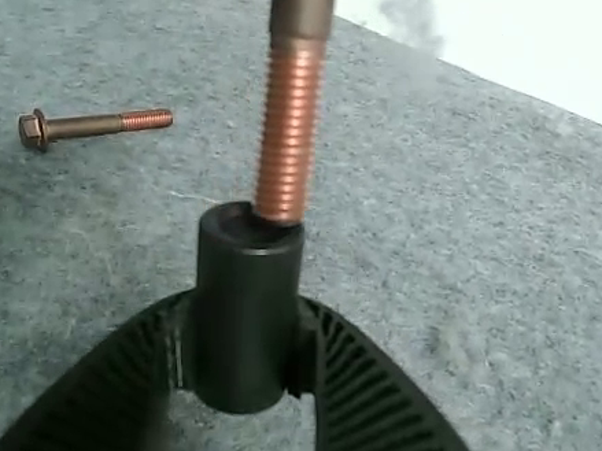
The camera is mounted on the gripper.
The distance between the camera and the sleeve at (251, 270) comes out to 10 centimetres.
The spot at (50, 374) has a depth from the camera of 21 centimetres.
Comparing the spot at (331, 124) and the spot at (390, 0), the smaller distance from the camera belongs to the spot at (331, 124).
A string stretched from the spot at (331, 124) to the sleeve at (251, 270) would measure 27 centimetres.
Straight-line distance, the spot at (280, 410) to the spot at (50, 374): 8 centimetres.
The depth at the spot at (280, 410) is 22 centimetres.
